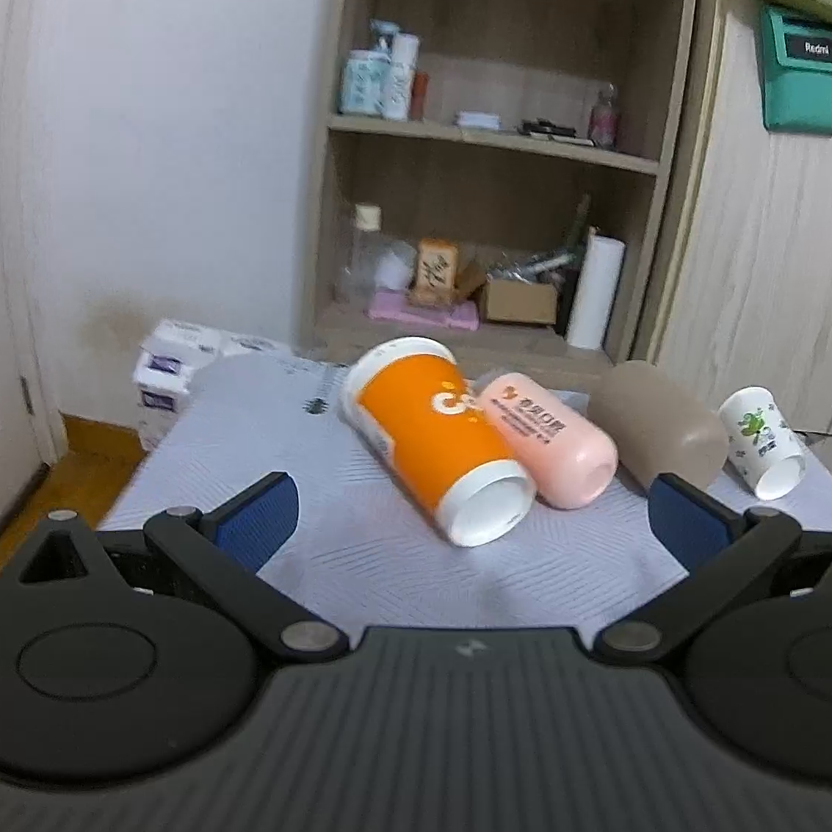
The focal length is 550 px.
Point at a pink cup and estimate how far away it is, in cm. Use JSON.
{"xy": [549, 440], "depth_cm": 34.5}
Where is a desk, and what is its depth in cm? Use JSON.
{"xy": [239, 426], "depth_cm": 38.5}
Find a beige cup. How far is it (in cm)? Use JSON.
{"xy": [663, 422], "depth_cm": 36.4}
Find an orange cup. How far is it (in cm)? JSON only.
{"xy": [428, 436], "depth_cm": 31.9}
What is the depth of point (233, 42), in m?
0.907
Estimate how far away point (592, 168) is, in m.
0.938
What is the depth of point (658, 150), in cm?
69.5
